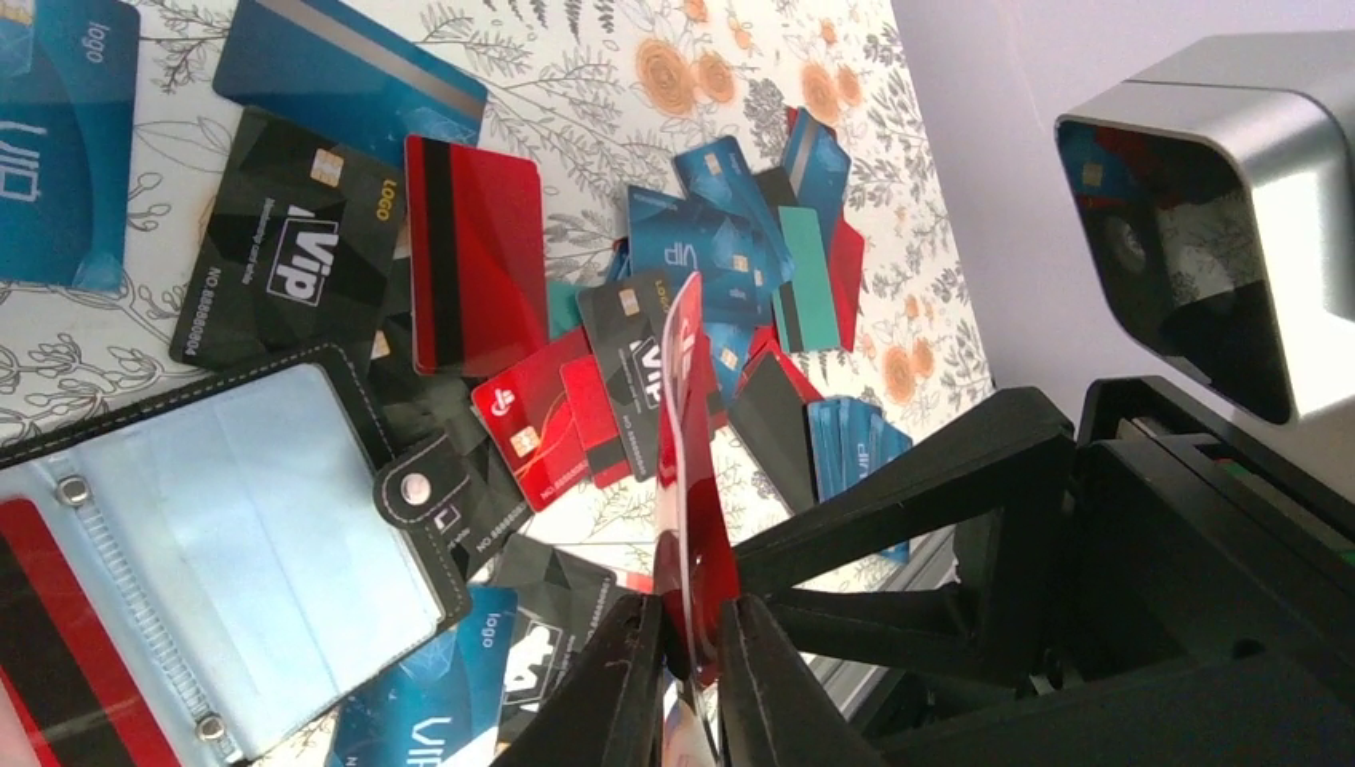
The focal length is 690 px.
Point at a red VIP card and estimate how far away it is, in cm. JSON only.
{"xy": [520, 400], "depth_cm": 26.4}
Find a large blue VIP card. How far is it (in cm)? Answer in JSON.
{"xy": [67, 39], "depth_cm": 18.8}
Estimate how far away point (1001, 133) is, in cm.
58.9
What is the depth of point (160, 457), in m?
0.18
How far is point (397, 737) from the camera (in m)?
0.22
